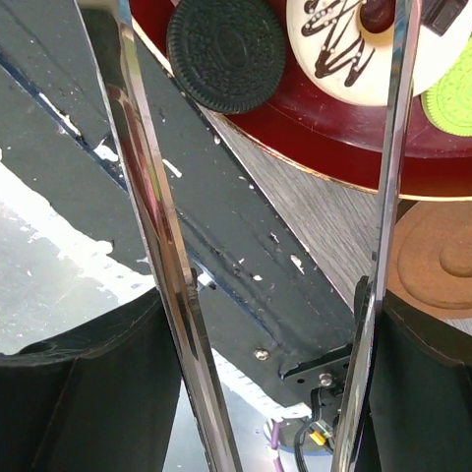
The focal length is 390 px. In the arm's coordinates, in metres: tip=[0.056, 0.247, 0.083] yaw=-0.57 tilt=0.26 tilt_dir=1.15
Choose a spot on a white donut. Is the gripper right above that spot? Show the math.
White donut: pixel (334, 19)
Going straight down, the gripper lands at: (281, 190)
Error right in the image ≈ 0.020 m
Error up in the image ≈ 0.086 m
Image right, in the arm's axes = (cos(yaw), sin(yaw)) = (cos(-0.57), sin(-0.57)) = (0.842, -0.540)
Image up, in the arm's axes = (-sin(yaw), cos(yaw)) = (0.540, 0.842)
Move = error right × image right + error up × image up = 0.020 × (0.842, -0.540) + 0.086 × (0.540, 0.842) = (0.063, 0.062) m
Target = tip + move = (0.056, 0.247) + (0.063, 0.062) = (0.119, 0.309) m
Distance to move = √(0.063² + 0.062²) = 0.088 m
Lined up (within 0.02 m)? 0.088 ≥ 0.02, so no
